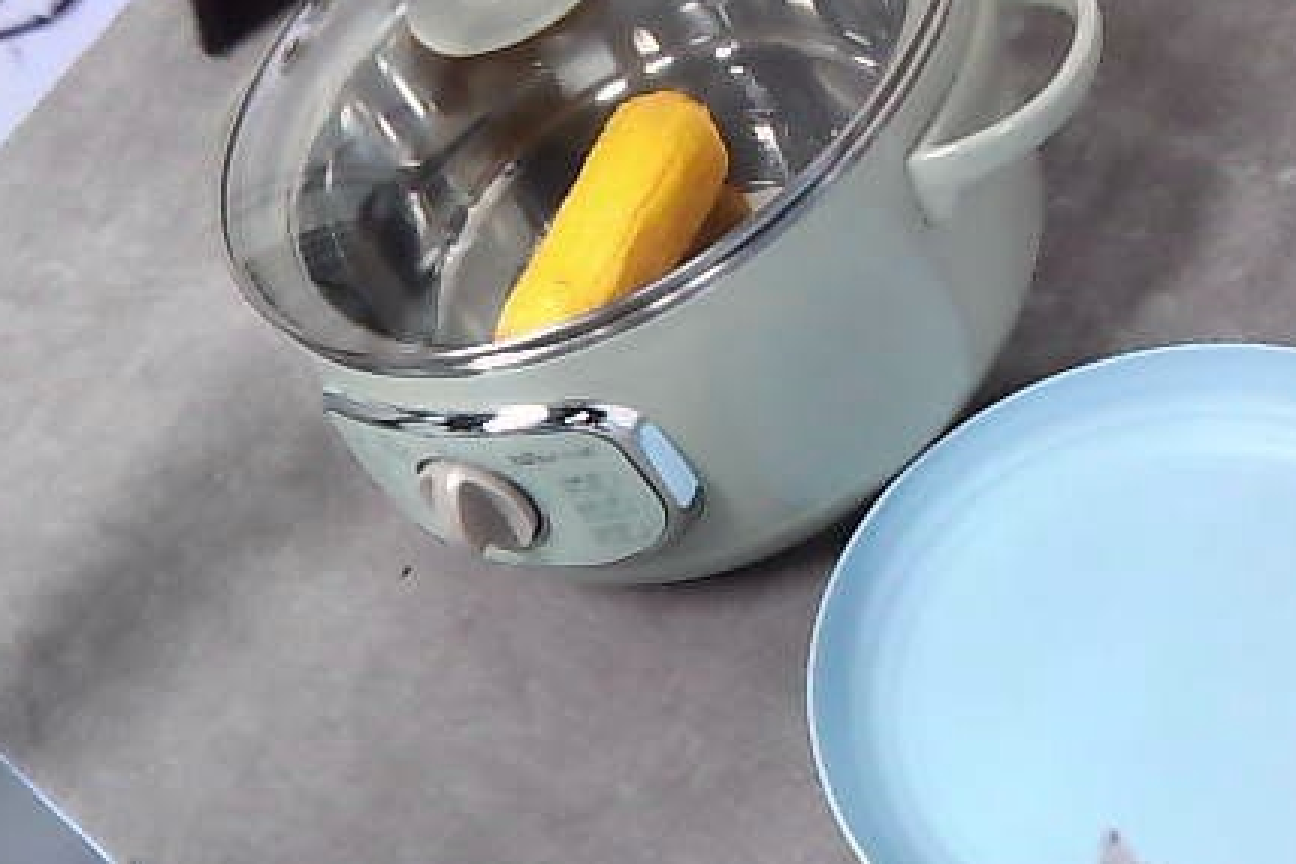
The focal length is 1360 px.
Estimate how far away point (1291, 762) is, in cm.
36.0
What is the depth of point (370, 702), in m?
0.50
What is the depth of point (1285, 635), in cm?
37.5
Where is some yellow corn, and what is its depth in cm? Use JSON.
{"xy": [614, 206], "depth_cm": 44.4}
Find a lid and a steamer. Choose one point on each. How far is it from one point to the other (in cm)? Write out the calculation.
Lid: pixel (796, 40), depth ≈ 47.5 cm
Steamer: pixel (826, 373), depth ≈ 38.1 cm
Difference across the image ≈ 13.3 cm
Depth difference = 47.5 - 38.1 = 9.4 cm
Distance = sqrt(difference across the image^2 + depth difference^2) = sqrt(13.3^2 + 9.4^2) = 16.3 cm
